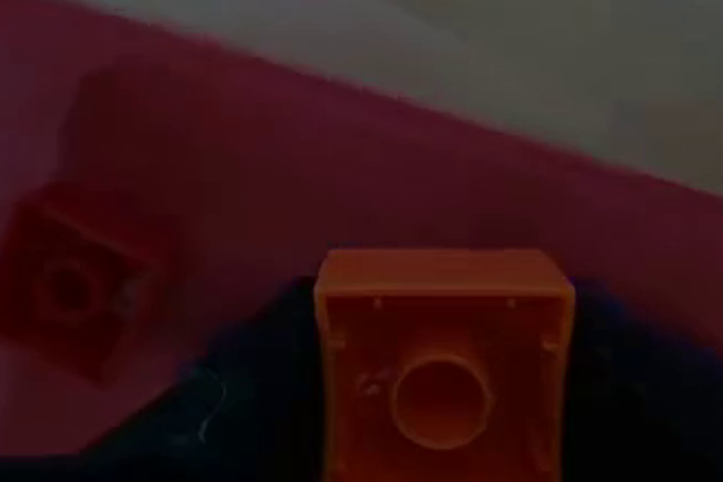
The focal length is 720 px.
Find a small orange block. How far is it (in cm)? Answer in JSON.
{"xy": [443, 321], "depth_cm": 8.9}
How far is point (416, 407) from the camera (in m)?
0.090
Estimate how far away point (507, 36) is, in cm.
16.1
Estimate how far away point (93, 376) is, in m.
0.153
